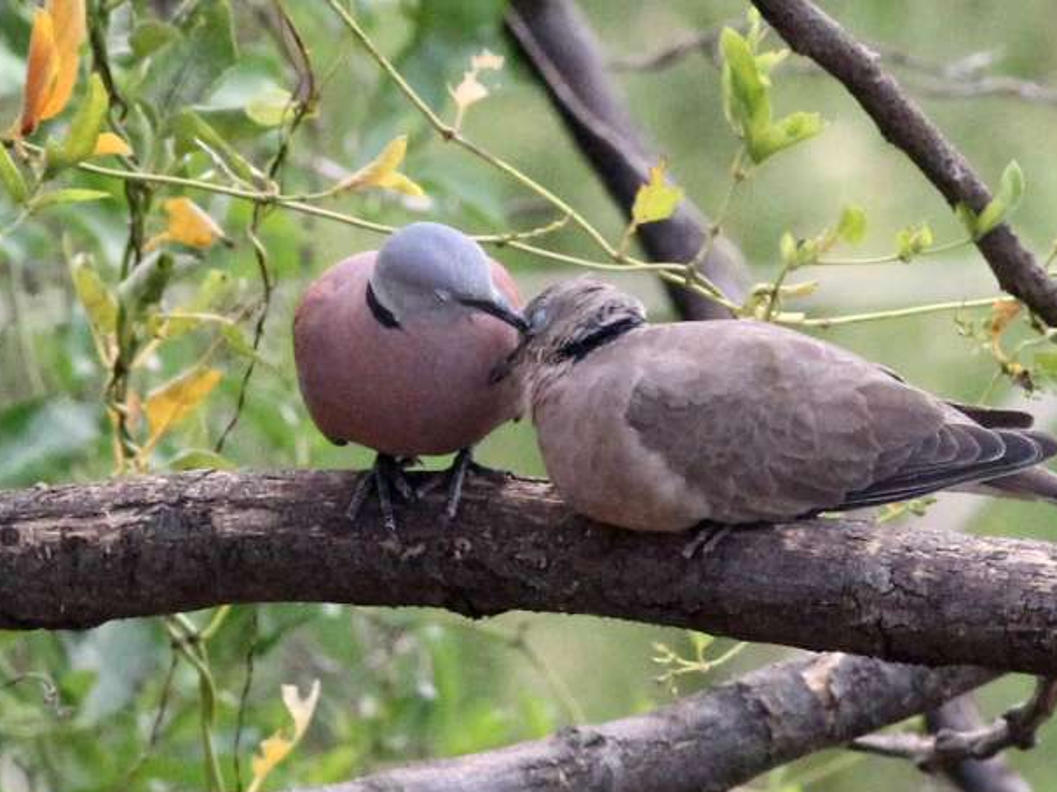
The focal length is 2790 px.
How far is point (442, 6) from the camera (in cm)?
112.4
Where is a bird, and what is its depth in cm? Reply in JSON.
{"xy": [752, 424], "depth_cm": 87.5}
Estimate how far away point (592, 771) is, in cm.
92.4
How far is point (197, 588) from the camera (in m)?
0.89
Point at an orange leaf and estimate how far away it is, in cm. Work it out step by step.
Position in the image: (39, 72)
Edges: (30, 133), (46, 11)
Size in the image = sqrt((46 - 30)^2 + (133 - 11)^2) = 123 px
Physical size: about 3.7 cm
Depth = focal length * physical size / size in the image = 2790 * 3.7 / 123 = 83.9 cm
